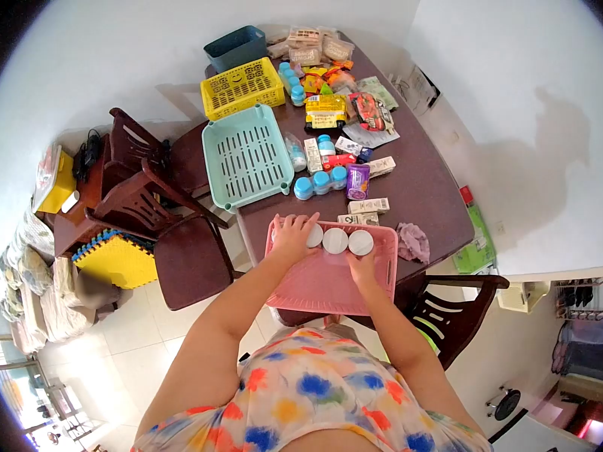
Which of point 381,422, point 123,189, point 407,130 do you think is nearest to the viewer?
point 381,422

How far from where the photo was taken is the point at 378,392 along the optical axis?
0.750 ft

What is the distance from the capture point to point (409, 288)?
1.019m

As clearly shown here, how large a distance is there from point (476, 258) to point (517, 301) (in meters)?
0.530

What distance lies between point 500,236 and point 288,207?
128.9 centimetres

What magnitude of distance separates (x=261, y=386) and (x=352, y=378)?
4.87 inches

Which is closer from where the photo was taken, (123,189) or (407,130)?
(123,189)

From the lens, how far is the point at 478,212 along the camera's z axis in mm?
1179

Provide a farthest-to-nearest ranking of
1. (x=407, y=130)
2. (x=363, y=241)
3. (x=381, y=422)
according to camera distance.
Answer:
(x=407, y=130), (x=363, y=241), (x=381, y=422)

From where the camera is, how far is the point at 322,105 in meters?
0.726

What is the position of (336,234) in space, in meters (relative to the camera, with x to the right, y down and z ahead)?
(0.090, 0.023, 0.590)

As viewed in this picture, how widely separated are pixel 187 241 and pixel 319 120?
0.813 metres

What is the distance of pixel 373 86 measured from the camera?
0.800 m

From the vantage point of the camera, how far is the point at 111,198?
2.166 ft

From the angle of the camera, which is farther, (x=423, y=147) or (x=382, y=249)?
(x=423, y=147)

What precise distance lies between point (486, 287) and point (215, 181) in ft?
3.105

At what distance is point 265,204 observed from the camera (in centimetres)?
76.3

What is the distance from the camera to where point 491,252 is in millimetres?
1143

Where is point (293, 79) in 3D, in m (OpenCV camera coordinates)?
(-0.038, -0.553, 0.748)

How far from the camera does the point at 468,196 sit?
1.227 metres

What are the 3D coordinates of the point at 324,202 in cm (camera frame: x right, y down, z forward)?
(7.4, -7.7, 76.1)

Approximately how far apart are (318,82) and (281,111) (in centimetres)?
19.5
